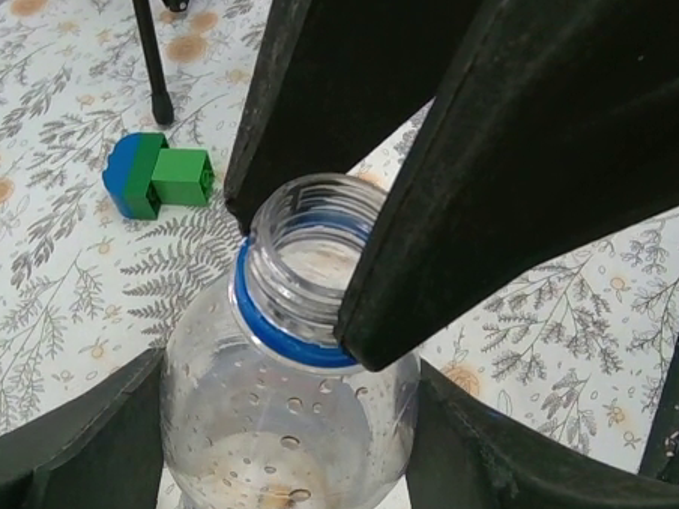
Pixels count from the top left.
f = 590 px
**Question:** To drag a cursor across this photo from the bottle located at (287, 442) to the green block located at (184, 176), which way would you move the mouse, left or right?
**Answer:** left

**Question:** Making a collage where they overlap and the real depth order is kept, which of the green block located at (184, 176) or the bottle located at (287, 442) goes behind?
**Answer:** the green block

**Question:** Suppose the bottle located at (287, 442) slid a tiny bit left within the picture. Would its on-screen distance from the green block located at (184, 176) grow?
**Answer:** no

